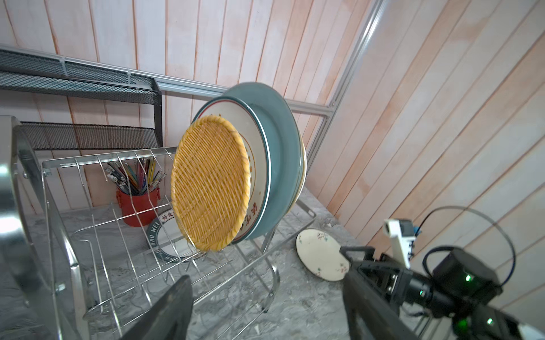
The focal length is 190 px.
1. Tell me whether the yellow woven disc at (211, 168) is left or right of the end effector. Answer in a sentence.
Relative to the end effector, the yellow woven disc at (211, 168) falls on the left.
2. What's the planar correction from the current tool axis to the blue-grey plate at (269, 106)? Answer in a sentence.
To center the blue-grey plate at (269, 106) on the tool axis, the gripper moves 0.7 centimetres right and 4.9 centimetres up.
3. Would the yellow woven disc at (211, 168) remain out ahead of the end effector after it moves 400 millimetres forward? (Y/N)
N
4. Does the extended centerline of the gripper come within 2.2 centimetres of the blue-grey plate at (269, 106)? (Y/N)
N
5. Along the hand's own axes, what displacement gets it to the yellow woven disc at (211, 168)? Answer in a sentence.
In gripper coordinates, the offset from the fingertips to the yellow woven disc at (211, 168) is 7.9 centimetres left, 3.0 centimetres down and 19.7 centimetres forward.
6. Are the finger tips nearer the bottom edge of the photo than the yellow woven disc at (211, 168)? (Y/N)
Y.
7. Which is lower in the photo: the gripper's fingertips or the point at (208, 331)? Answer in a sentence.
The point at (208, 331) is lower in the photo.
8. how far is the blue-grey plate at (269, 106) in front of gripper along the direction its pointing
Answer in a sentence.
The axial distance from the jaws to the blue-grey plate at (269, 106) is 21.3 centimetres.
